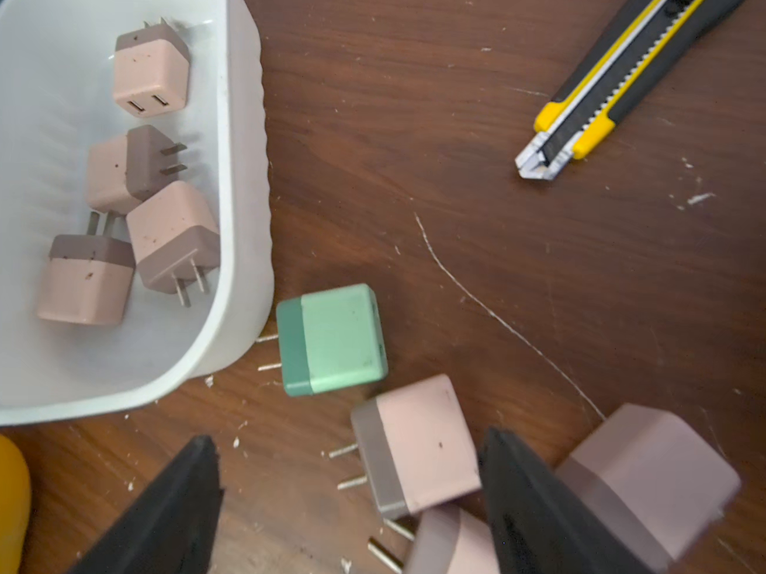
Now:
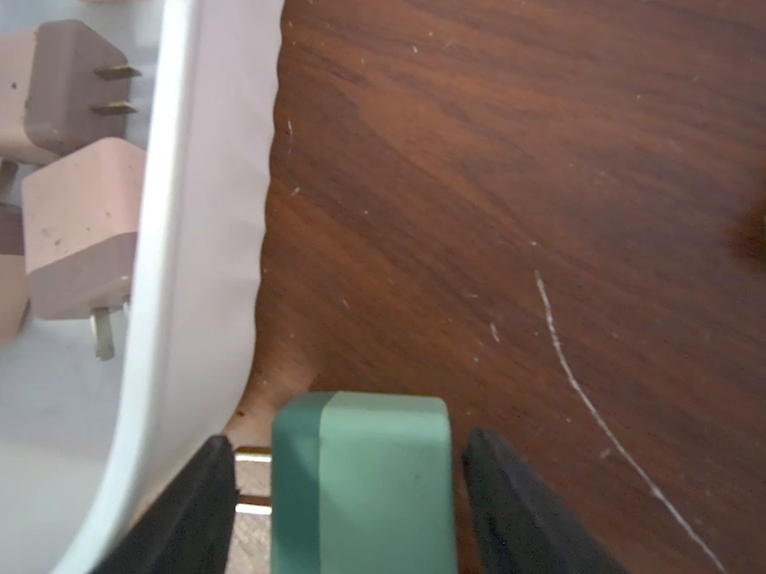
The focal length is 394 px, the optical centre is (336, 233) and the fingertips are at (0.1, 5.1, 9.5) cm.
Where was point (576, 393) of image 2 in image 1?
[443, 271]
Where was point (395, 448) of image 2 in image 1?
[342, 301]
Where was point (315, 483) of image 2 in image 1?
[301, 326]
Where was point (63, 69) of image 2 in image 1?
[145, 151]
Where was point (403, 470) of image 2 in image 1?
[347, 310]
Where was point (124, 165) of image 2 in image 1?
[186, 192]
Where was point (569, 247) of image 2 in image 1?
[429, 197]
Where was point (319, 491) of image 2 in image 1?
[304, 330]
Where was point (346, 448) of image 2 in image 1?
[316, 307]
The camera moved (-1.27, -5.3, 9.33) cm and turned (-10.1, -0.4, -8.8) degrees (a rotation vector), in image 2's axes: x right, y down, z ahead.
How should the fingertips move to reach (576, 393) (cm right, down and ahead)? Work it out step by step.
Same point in image 1: (443, 271)
Lens distortion: small
Without the rotation = (443, 271) rotated by (10.1, 0.4, 8.8) degrees = (444, 218)
Disparity in y = 218 - 393 = -175 px
Pixels from centre = 218 - 233 = -15 px
Depth = (focal length * move down - pixels from centre * move ahead) / disparity = (394 * (-5.3) - (-15) * 9.33) / (-175) = (-2088.2 - (-139.95)) / (-175) = -1948.25 / (-175) = 11.1 cm
Right of the camera: about 6.7 cm
Down from the camera: about 4.2 cm
Offset = (right, down, depth) - fingertips = (6.7, 4.2, 11.1) - (0.1, 5.1, 9.5) = (6.6, -0.9, 1.6) cm
Is that point where the fingertips would close? no
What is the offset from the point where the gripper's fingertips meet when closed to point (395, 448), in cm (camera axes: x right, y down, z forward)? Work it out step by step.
Same point in image 1: (342, 301)
Lens distortion: small
Without the rotation = (342, 301) rotated by (10.1, 0.4, 8.8) degrees = (340, 231)
Disparity in y = 231 - 448 = -217 px
Pixels from centre = 231 - 233 = -2 px
Depth = (focal length * move down - pixels from centre * move ahead) / disparity = (394 * (-5.3) - (-2) * 9.33) / (-217) = (-2088.2 - (-18.66)) / (-217) = -2069.54 / (-217) = 9.5 cm
Right of the camera: about 1.4 cm
Down from the camera: about 4.9 cm
Offset = (right, down, depth) - fingertips = (1.4, 4.9, 9.5) - (0.1, 5.1, 9.5) = (1.3, -0.2, 0.0) cm
Is that point where the fingertips would close? yes
